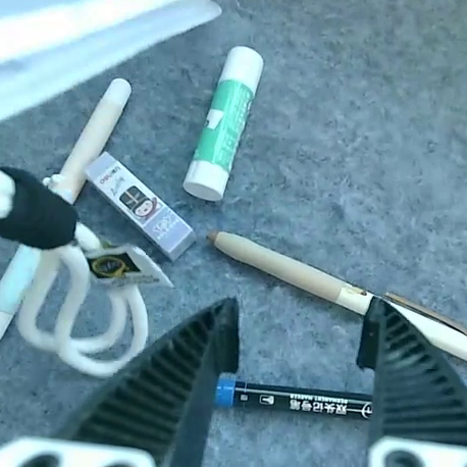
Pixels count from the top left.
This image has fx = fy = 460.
Measured point to point, the blue marker at pixel column 301, row 403 and the beige pen at pixel column 330, row 281 are 5.4 centimetres apart.
In this image, the depth of the green-and-white glue stick at pixel column 224, row 120 is roughly 22.6 centimetres.
The distance from the camera to the pale pen at pixel column 87, row 146 is 22.9 centimetres.
Along the camera's viewing axis, the small eraser box at pixel column 141, row 204 is 21.5 centimetres out.
